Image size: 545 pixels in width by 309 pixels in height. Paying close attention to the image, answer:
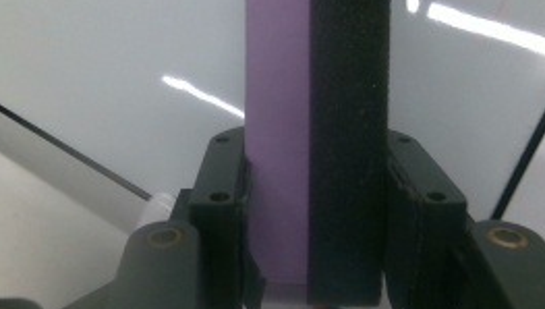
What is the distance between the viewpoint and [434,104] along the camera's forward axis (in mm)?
145

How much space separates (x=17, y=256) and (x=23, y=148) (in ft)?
0.200

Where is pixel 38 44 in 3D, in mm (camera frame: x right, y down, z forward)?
(-101, -47, 191)

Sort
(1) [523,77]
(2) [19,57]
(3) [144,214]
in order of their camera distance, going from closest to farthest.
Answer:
1. (1) [523,77]
2. (3) [144,214]
3. (2) [19,57]

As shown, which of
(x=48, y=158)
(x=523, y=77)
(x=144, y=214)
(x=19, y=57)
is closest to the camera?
(x=523, y=77)

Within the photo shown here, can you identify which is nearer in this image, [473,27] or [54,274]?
[473,27]

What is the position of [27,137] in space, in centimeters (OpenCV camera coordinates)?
(-12.3, -0.8, 22.5)

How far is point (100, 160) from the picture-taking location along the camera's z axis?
0.598ft

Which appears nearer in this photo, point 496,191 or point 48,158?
point 496,191

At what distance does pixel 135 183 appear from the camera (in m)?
0.177

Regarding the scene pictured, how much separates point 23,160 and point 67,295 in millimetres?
77

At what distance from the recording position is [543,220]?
0.767ft

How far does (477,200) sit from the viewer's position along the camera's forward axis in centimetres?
14.3

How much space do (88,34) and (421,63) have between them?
131mm

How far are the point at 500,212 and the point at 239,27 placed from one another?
108mm

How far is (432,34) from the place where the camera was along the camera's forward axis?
0.474 ft

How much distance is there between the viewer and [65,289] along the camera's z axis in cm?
17.6

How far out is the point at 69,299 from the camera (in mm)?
174

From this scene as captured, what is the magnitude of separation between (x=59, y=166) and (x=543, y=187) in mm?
256

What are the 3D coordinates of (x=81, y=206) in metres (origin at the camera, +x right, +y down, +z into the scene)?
(-0.086, 0.023, 0.202)

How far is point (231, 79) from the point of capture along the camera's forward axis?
164 mm

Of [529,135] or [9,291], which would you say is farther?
[9,291]

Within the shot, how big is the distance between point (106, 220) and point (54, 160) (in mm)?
45
